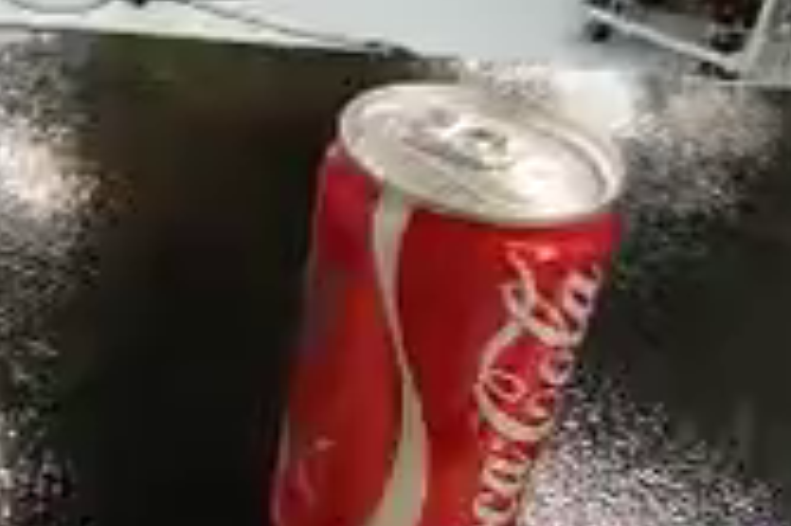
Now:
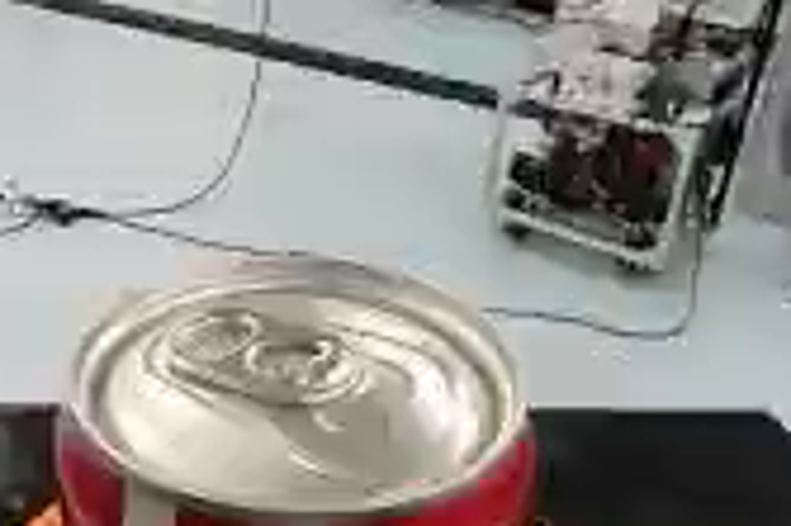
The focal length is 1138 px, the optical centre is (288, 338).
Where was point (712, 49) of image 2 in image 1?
out of view
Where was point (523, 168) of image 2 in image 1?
out of view
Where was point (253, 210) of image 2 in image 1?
out of view
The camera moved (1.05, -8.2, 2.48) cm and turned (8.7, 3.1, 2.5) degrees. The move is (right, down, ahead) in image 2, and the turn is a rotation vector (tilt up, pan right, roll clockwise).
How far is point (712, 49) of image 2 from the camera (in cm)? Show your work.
Match in image 1: out of view, so can't triangulate
Estimated depth: about 290.4 cm
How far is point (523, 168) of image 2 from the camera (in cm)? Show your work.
Match in image 1: out of view, so can't triangulate
Estimated depth: about 303.6 cm
